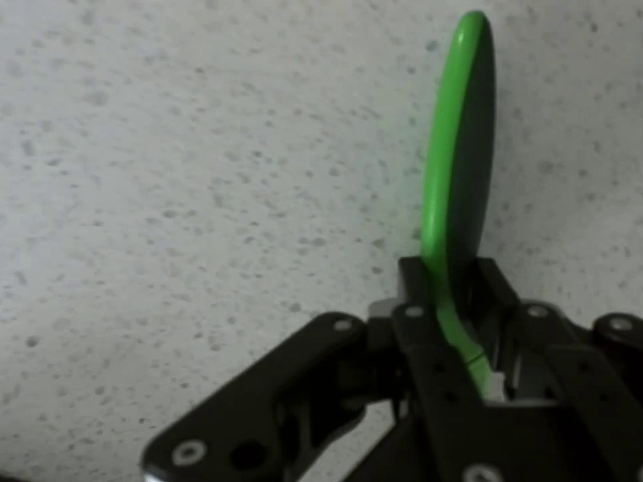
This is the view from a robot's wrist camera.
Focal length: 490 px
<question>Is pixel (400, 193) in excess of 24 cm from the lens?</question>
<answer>Nope.</answer>
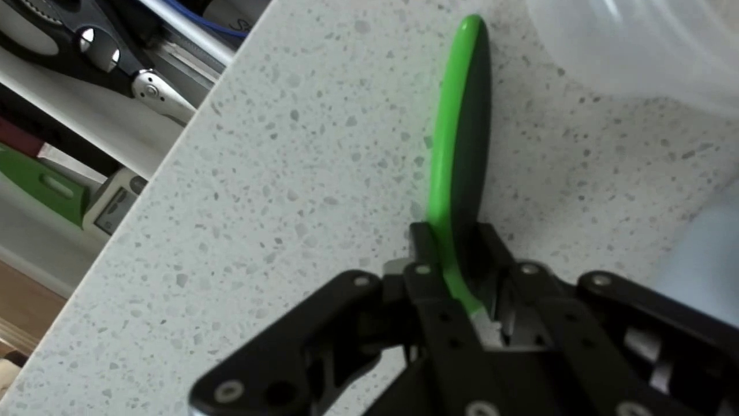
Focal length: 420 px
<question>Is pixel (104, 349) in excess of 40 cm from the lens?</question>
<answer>Nope.</answer>
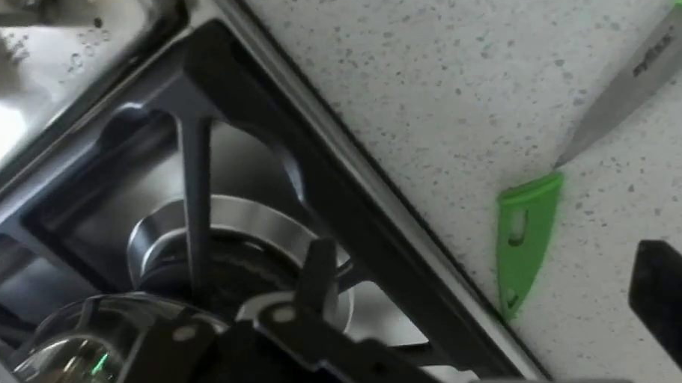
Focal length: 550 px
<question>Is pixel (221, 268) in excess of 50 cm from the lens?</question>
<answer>Nope.</answer>
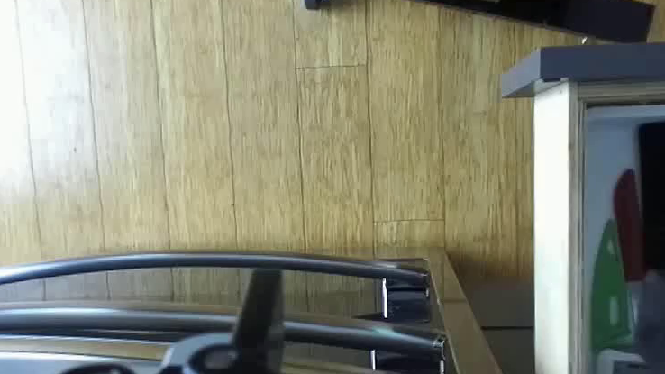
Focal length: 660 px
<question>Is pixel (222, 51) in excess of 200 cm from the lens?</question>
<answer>Nope.</answer>
